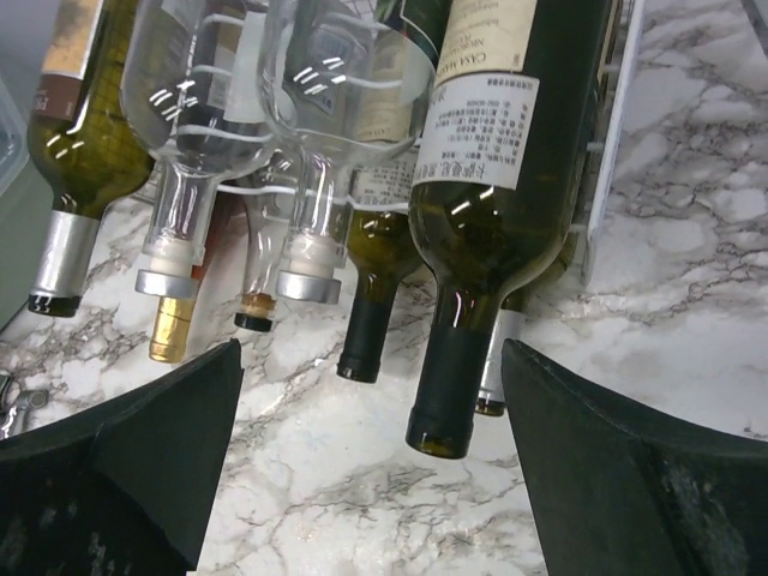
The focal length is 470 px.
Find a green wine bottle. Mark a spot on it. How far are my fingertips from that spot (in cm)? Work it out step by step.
Where the fingertips would meet: pixel (369, 353), depth ≈ 14.9 cm
Green wine bottle: pixel (382, 251), depth ≈ 32.4 cm
Forward = object depth - fingertip depth = 32.4 - 14.9 = 17.5 cm
Right of the fingertips ≈ 0.2 cm
Down from the fingertips ≈ -4.7 cm
Distance = √(forward² + right² + down²) = √(17.5² + 0.2² + (-4.7)²) = 18.1 cm
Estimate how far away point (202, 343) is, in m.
0.44
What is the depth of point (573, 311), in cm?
33.6
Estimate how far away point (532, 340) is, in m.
0.34
